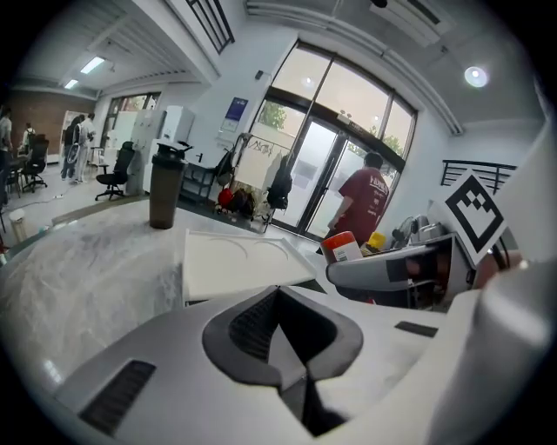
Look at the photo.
Find the distance between point x=241, y=196 and the camera. No need to be exact. 2.2 metres
What's the depth to point x=371, y=142? No need to be exact. 2.2 metres
What's the depth of point x=181, y=121 in this frame? No need to be exact. 1.7 metres
Point x=209, y=239: less than 0.52 metres from camera? Reply YES or NO. YES
depth of point x=309, y=149
No need to be exact. 2.4 metres
